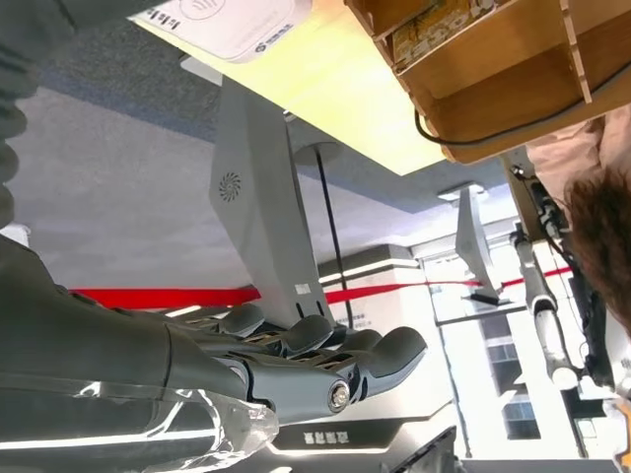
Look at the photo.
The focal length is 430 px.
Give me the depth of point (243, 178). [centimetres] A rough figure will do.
130 centimetres
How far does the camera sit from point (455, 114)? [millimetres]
361 millimetres
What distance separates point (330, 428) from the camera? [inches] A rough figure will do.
212 inches
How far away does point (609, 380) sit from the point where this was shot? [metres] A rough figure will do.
1.65 metres
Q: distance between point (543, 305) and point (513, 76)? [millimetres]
1746 millimetres
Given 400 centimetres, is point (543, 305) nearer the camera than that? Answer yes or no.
Yes
